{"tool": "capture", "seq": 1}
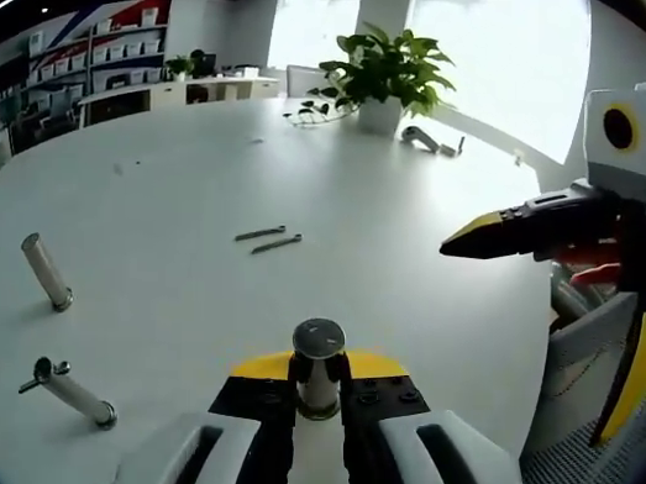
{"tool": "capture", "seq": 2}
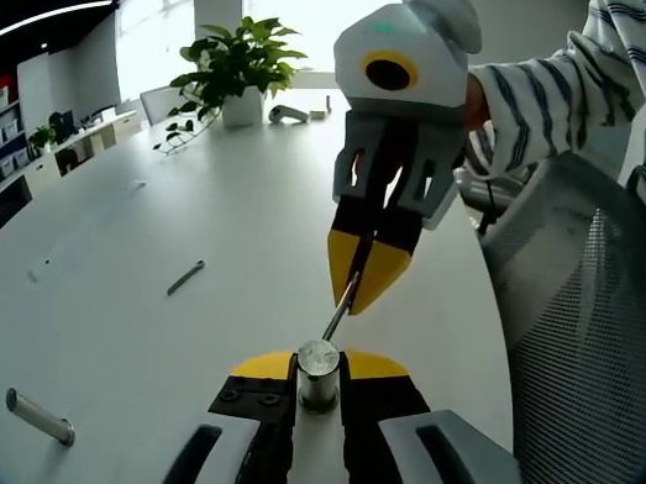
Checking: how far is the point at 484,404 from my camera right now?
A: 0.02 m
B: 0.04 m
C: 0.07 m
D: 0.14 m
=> D: 0.14 m
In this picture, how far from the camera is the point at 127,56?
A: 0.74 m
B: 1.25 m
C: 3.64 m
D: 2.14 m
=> D: 2.14 m
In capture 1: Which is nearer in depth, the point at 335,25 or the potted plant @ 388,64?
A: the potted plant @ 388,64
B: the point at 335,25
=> A: the potted plant @ 388,64
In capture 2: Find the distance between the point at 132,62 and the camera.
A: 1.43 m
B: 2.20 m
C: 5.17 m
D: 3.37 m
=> B: 2.20 m
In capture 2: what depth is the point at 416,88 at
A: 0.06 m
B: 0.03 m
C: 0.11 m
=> C: 0.11 m
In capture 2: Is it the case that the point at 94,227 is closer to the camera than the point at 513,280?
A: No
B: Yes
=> A: No
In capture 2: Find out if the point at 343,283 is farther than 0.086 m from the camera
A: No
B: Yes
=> B: Yes
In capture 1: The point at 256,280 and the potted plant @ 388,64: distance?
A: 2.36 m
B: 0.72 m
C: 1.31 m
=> B: 0.72 m
